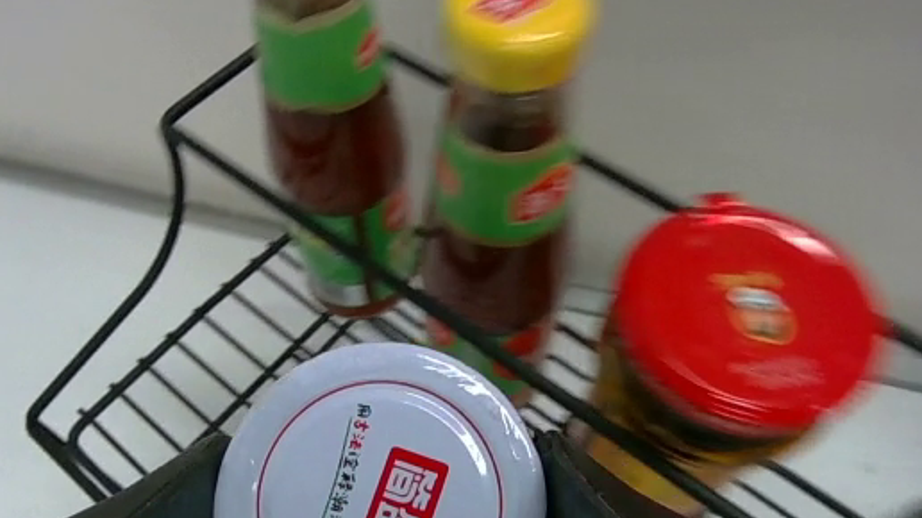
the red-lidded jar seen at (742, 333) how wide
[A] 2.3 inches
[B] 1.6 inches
A
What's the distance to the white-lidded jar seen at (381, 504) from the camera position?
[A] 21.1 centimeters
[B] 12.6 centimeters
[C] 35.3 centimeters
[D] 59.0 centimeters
B
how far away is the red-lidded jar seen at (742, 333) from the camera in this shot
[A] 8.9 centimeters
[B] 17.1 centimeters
B
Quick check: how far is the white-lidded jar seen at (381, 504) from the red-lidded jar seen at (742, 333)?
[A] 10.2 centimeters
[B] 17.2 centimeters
A
